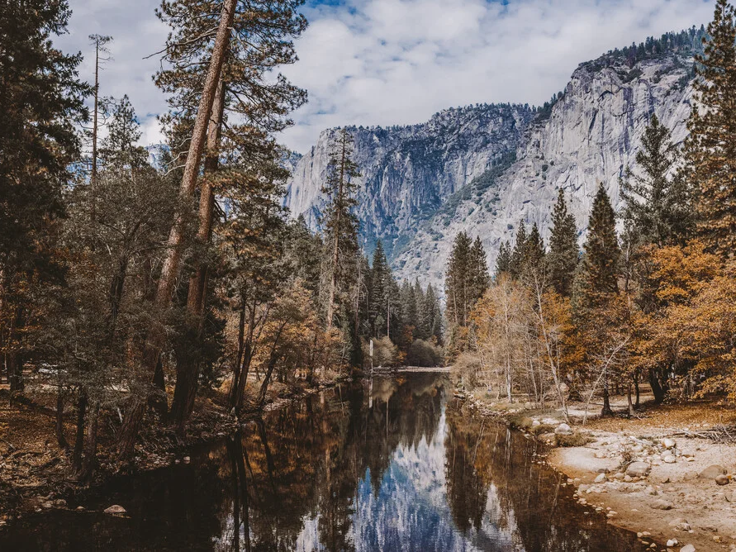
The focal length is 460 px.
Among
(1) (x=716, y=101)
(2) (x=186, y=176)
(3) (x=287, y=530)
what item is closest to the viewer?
(3) (x=287, y=530)

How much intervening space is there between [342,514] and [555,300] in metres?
21.1

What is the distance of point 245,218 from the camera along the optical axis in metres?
15.7

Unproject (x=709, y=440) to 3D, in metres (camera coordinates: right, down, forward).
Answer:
(12.06, 5.78, 16.05)

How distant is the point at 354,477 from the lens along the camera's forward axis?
1632 centimetres

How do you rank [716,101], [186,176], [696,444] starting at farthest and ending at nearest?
[716,101] → [696,444] → [186,176]

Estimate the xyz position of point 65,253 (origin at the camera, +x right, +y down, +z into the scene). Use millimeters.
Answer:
(-9417, -707, 14523)

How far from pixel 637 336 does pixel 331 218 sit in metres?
24.1

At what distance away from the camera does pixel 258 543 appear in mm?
9869

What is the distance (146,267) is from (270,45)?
788 cm

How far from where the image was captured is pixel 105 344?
35.5ft

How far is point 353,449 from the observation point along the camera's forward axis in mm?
20608

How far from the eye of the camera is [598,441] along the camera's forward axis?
19150 mm

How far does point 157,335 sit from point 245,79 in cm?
876

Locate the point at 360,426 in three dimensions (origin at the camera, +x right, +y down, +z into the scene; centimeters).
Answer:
(-42, 864, 2643)

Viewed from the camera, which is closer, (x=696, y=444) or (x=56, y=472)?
(x=56, y=472)

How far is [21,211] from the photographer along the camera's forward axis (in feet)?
40.0

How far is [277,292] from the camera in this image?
2612cm

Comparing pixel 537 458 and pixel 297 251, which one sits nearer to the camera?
pixel 537 458

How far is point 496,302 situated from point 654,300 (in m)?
10.4

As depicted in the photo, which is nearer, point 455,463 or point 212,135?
point 212,135

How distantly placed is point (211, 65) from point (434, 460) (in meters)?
16.9

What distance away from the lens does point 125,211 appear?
444 inches
